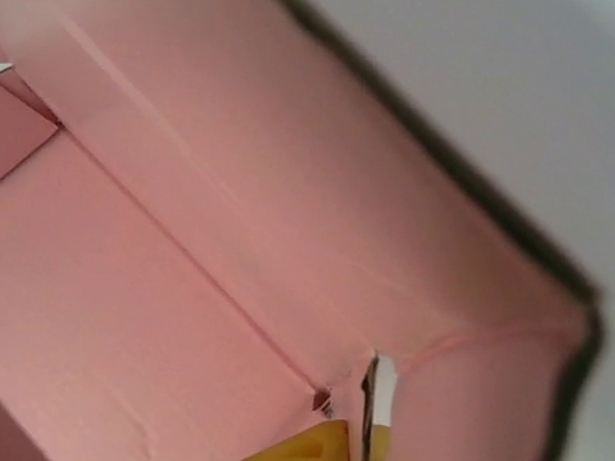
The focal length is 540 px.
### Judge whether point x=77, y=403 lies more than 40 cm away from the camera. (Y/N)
N

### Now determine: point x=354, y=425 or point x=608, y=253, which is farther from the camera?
point x=608, y=253

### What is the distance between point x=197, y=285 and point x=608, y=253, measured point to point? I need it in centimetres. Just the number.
15.0

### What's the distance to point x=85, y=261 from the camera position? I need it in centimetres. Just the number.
20.4

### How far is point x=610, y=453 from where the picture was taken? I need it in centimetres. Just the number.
17.7

